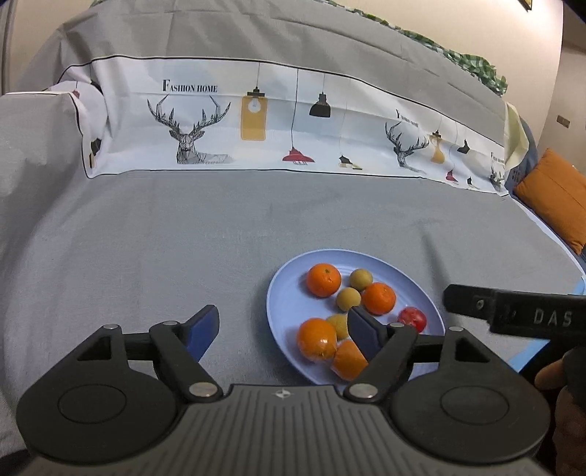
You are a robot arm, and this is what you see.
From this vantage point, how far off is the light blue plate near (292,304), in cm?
27.8 cm
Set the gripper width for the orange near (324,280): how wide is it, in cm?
3.7 cm
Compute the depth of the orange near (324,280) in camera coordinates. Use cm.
28.4 cm
